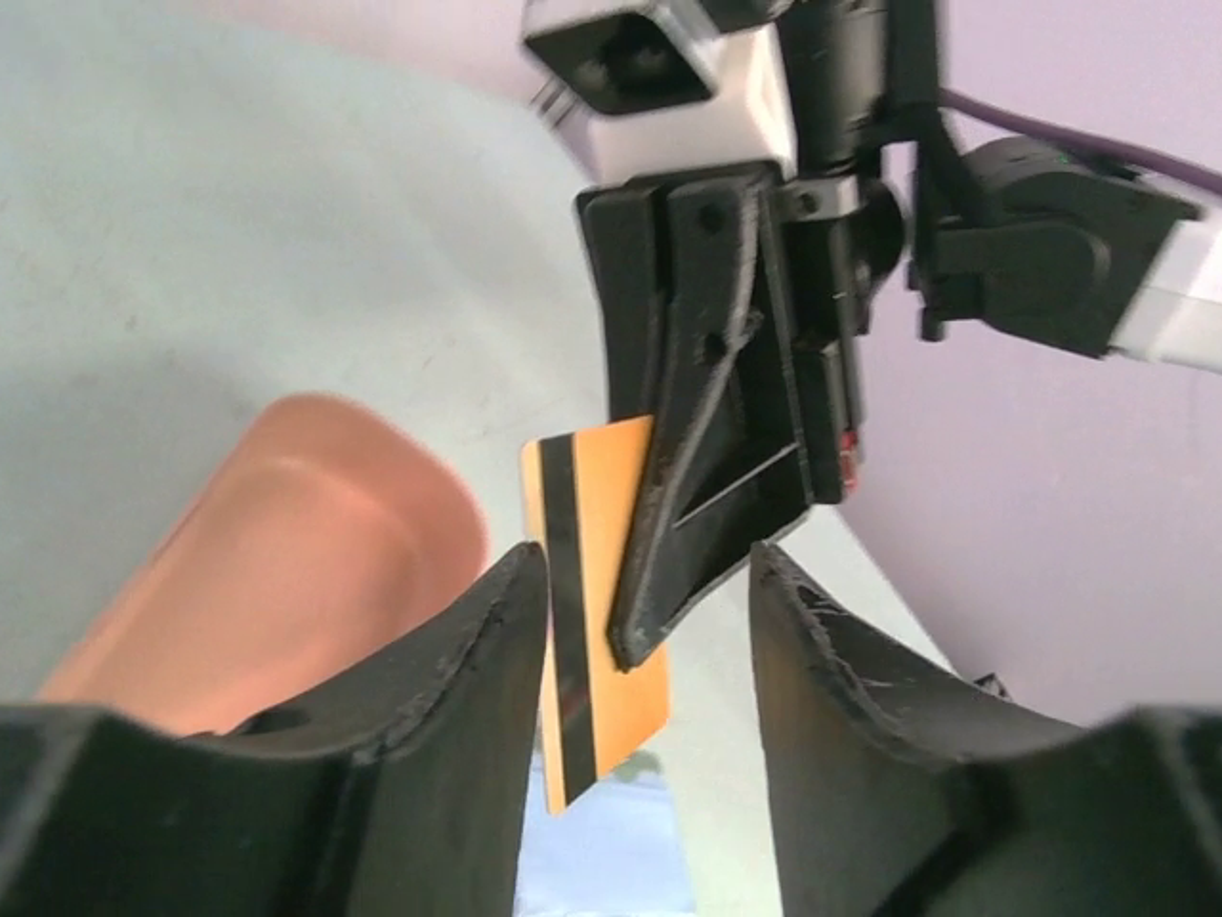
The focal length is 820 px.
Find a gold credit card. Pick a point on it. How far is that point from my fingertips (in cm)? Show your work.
Where the fingertips would meet: at (647, 559), depth ≈ 14.9 cm
Gold credit card: at (602, 705), depth ≈ 19.8 cm
Forward = object depth - fingertip depth = 19.8 - 14.9 = 4.9 cm
Right of the fingertips ≈ -1.1 cm
Down from the fingertips ≈ 4.1 cm
Total distance = √(forward² + right² + down²) = √(4.9² + (-1.1)² + 4.1²) = 6.5 cm
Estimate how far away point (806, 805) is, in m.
0.092
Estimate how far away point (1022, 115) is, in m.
0.681
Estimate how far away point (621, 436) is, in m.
0.203
